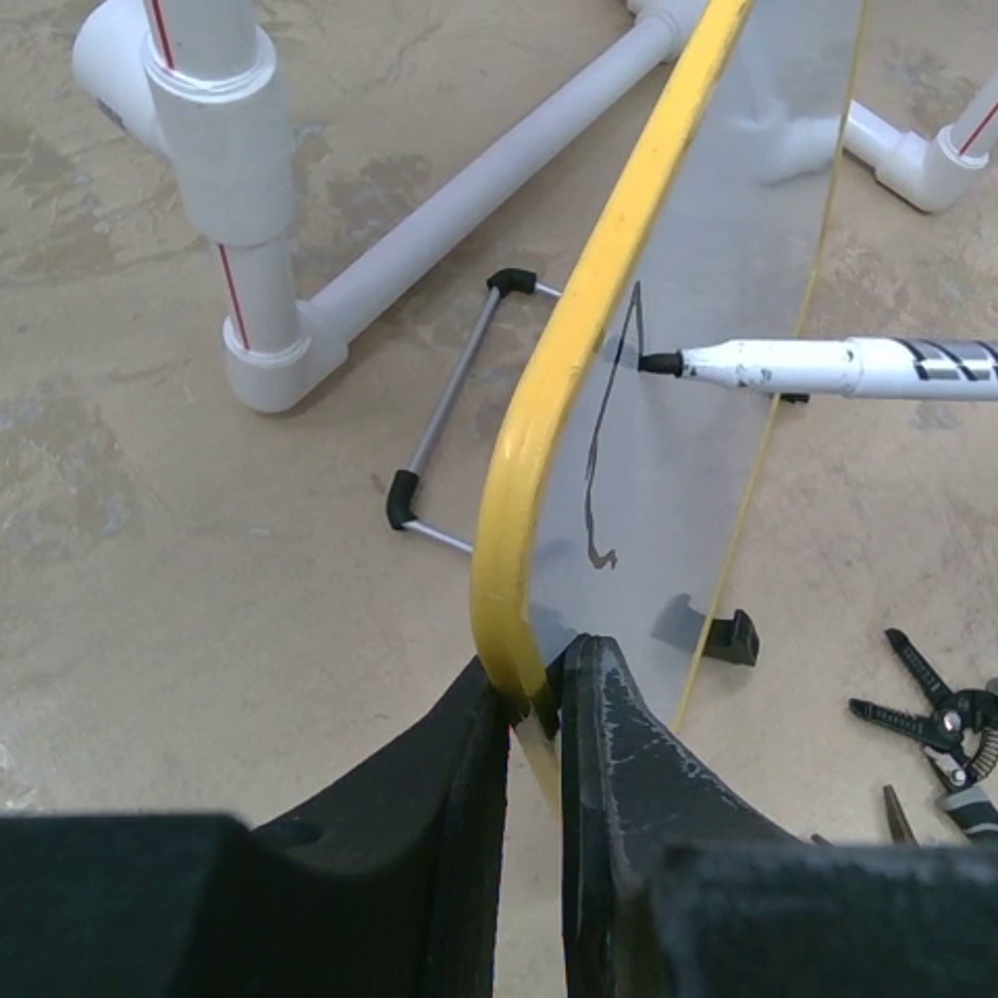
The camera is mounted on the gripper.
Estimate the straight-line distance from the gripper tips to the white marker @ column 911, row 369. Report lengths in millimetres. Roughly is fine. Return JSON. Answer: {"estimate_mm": 74}
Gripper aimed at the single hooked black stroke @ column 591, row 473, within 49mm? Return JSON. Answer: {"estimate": true}
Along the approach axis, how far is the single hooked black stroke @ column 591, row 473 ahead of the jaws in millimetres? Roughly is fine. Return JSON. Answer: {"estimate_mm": 9}
